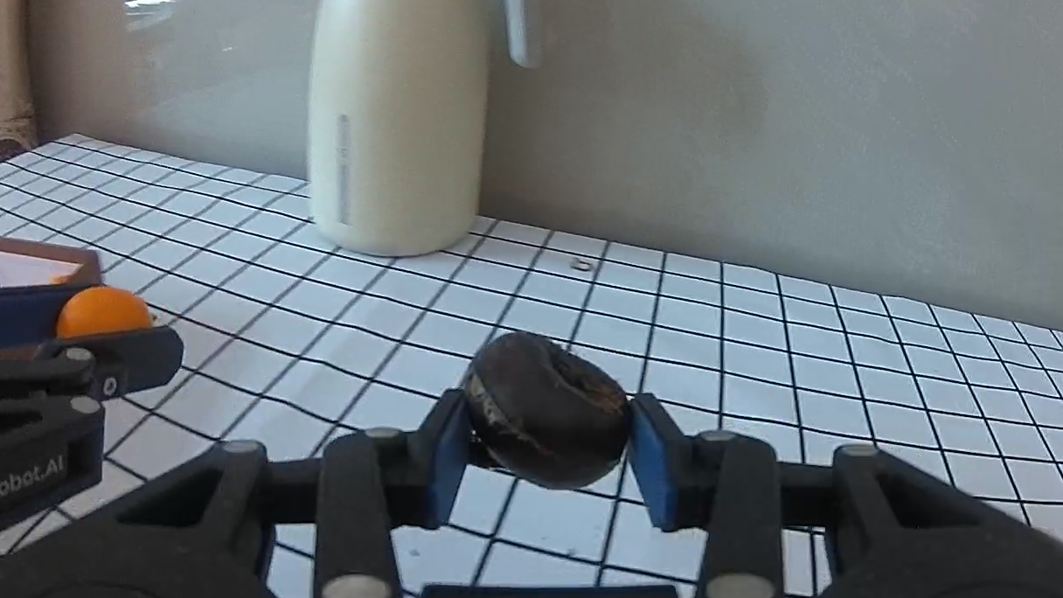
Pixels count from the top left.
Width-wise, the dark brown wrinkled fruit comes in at 3.6 cm.
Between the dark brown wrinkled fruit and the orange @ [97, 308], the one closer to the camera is the dark brown wrinkled fruit.
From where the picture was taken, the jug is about 41.3 cm away.
